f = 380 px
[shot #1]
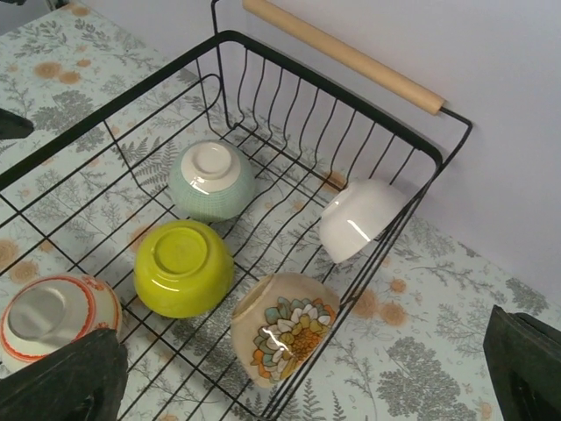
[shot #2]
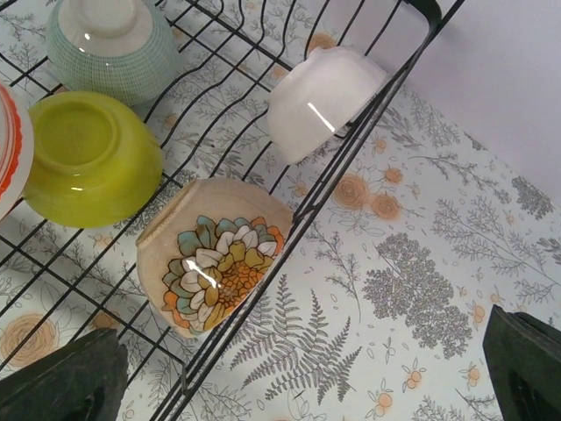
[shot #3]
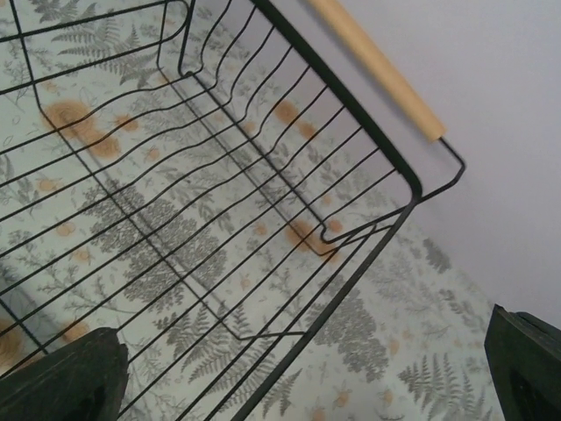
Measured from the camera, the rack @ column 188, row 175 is 42.2 centimetres away.
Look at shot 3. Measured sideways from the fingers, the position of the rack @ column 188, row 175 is 13.3 centimetres to the left.
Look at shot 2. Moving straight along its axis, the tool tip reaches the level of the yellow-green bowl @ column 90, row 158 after 18.7 centimetres.
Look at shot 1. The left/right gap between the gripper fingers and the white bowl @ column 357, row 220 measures 5.2 centimetres to the right.
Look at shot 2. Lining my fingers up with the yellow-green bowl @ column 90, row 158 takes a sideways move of 15.7 centimetres to the left.
